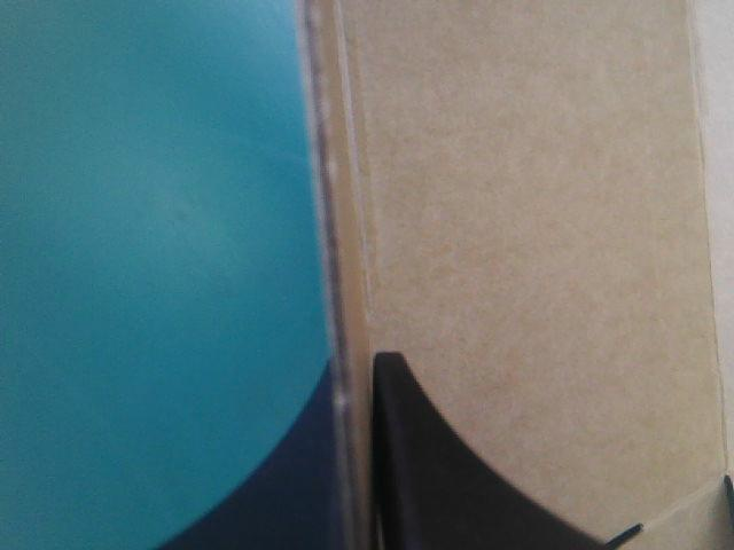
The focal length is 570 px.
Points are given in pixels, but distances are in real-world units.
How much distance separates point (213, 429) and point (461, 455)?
0.292 meters

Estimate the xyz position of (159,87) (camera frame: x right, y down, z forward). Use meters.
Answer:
(-0.121, -0.095, 0.342)

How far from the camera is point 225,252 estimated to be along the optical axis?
1.096 feet

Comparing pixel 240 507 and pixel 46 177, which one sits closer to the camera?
pixel 240 507

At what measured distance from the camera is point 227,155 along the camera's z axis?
13.02 inches

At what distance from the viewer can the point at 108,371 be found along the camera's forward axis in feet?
1.195

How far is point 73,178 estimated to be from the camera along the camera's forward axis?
14.32 inches

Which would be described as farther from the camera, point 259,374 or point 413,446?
point 259,374

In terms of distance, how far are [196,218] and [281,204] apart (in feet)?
0.184

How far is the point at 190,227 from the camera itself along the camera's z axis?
0.340 metres

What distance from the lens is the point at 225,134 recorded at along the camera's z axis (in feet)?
1.084

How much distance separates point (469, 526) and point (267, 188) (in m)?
0.278

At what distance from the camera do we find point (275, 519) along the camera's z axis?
0.064 meters

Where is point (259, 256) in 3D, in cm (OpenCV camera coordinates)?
(-5.9, 0.5, 32.8)

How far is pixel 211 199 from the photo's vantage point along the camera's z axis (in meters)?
0.335

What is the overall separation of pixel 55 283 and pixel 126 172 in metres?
0.091

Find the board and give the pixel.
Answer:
[539, 229]
